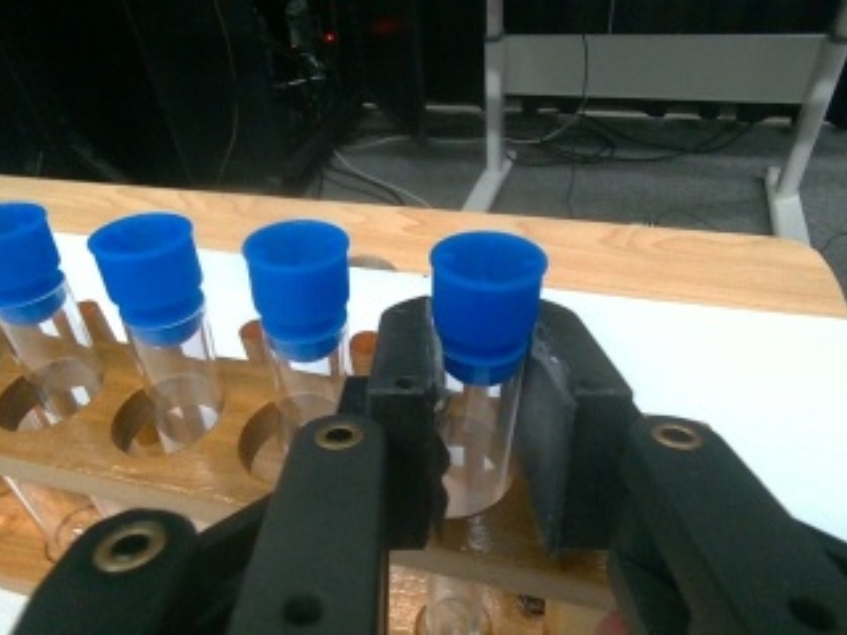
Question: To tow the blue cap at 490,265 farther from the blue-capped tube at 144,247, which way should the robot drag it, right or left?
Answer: right

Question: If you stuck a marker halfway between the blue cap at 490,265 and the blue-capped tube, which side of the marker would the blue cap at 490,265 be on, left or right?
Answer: right

